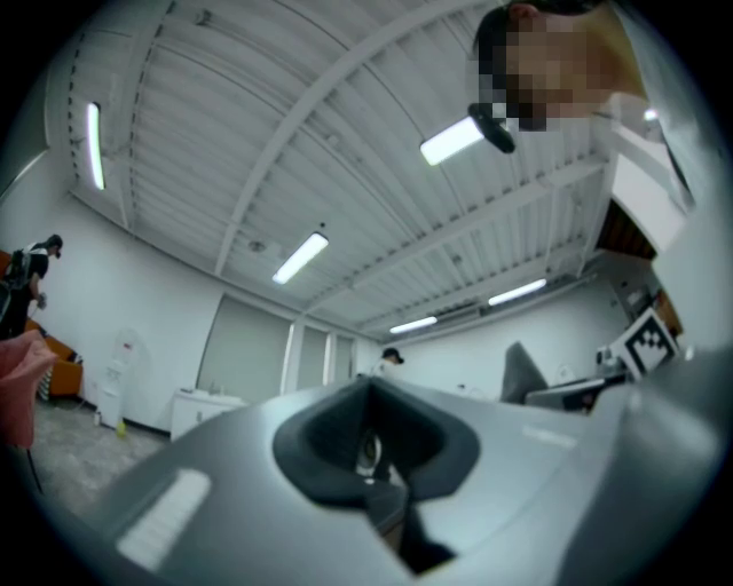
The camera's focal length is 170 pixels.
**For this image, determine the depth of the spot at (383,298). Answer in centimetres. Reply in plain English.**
From the lens, the spot at (383,298) is about 351.0 cm away.

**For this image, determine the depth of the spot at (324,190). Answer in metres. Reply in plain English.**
Looking through the camera, the spot at (324,190) is about 1.594 m away.

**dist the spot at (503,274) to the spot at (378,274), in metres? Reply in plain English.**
The distance of the spot at (503,274) from the spot at (378,274) is about 2.351 m.

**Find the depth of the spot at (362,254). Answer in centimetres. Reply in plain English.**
Looking through the camera, the spot at (362,254) is about 244.6 cm away.

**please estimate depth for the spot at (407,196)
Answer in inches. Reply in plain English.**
In this image, the depth of the spot at (407,196) is roughly 64.9 in.

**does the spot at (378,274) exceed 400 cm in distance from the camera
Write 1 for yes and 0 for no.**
0

